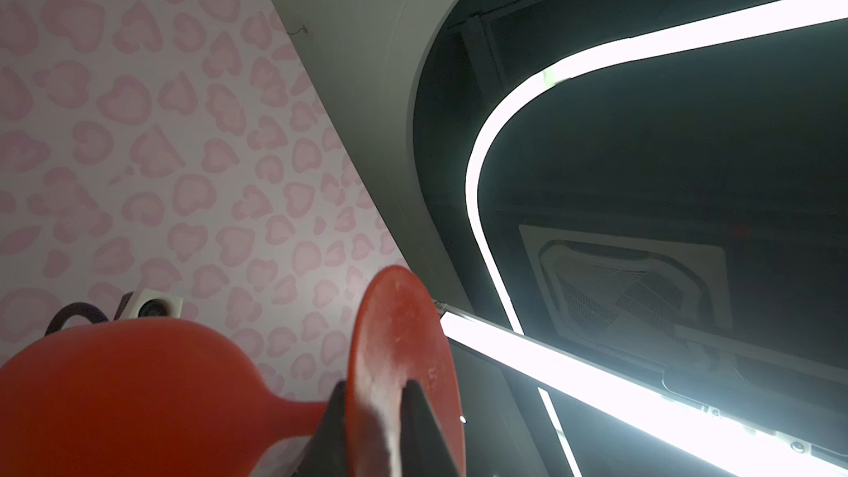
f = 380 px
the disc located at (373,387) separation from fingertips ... 0.013 m
